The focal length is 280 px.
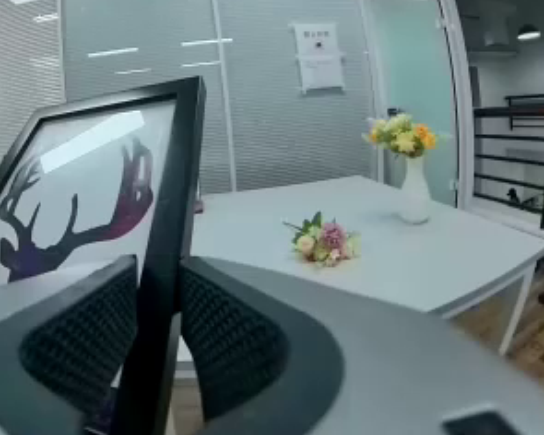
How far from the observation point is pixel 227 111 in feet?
5.59

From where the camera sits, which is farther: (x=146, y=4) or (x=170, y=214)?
(x=146, y=4)

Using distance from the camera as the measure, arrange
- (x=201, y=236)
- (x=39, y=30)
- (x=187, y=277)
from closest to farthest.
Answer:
(x=187, y=277)
(x=201, y=236)
(x=39, y=30)

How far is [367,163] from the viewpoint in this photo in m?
2.11

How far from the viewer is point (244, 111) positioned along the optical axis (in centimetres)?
173.5

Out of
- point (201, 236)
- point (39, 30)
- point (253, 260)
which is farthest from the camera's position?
point (39, 30)

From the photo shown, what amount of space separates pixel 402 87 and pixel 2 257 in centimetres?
247.4

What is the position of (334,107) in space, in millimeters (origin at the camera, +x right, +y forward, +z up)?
(465, 1913, 722)

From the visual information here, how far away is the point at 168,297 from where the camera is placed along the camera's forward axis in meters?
0.11

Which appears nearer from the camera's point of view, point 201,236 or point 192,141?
point 192,141

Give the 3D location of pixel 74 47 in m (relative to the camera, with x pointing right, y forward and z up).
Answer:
(-1.233, 1.245, 1.076)

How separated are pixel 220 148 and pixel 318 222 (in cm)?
114.5

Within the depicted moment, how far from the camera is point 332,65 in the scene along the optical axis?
5.975 ft

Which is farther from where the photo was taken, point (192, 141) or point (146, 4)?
point (146, 4)

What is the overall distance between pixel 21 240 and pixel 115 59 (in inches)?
71.50

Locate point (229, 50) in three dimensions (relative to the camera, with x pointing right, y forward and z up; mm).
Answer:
(-213, 1585, 1060)

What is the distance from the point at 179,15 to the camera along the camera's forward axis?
4.628ft

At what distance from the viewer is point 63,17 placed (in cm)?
114.3

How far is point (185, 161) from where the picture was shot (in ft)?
0.41

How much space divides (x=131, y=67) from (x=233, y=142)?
0.85m

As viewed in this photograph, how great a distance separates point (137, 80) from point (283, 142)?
106.1cm

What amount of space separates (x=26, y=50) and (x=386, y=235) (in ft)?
7.35

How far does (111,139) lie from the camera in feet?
0.42
